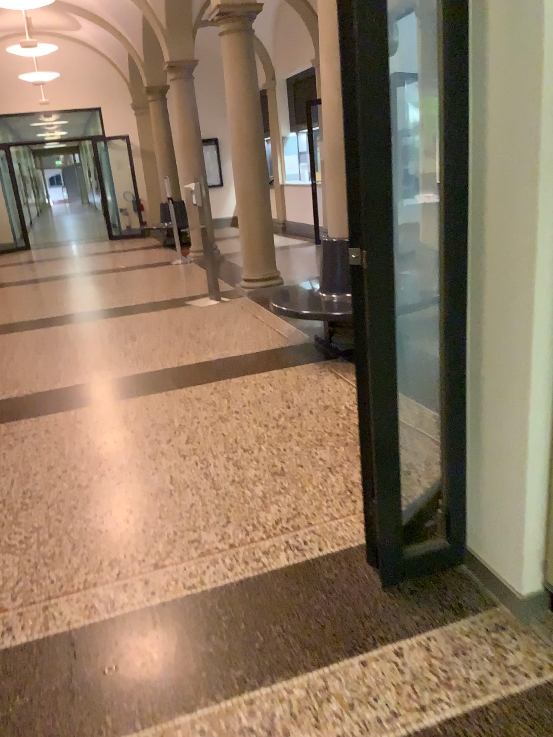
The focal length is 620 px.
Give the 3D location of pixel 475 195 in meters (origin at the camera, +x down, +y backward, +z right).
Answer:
(-0.48, -1.78, 0.58)

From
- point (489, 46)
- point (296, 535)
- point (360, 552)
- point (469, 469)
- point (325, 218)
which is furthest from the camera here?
point (325, 218)

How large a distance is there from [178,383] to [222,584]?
2.32m

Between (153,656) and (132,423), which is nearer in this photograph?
(153,656)

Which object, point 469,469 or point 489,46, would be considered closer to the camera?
point 489,46

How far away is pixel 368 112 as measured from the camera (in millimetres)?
1678

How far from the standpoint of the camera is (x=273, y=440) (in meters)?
3.39

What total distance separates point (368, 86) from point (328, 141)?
2762 mm

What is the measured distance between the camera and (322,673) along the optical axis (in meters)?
1.81

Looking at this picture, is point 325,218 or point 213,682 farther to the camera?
point 325,218

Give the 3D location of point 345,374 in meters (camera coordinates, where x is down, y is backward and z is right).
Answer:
(0.10, -4.32, 0.49)

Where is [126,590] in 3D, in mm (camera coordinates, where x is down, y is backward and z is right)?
(848, -2271, -548)

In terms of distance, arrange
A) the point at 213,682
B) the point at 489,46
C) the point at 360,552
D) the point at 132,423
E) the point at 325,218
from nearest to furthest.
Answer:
the point at 489,46 < the point at 213,682 < the point at 360,552 < the point at 132,423 < the point at 325,218

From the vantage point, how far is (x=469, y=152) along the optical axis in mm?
1761

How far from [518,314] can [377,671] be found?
1.11 m

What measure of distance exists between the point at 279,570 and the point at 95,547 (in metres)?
0.80

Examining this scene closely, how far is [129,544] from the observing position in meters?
2.55

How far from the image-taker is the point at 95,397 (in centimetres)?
430

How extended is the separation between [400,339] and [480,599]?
3.07 feet

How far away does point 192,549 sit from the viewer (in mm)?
2477

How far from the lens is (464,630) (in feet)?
6.33

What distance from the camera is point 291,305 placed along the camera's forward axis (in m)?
4.52

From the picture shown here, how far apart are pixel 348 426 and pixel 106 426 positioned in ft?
4.89
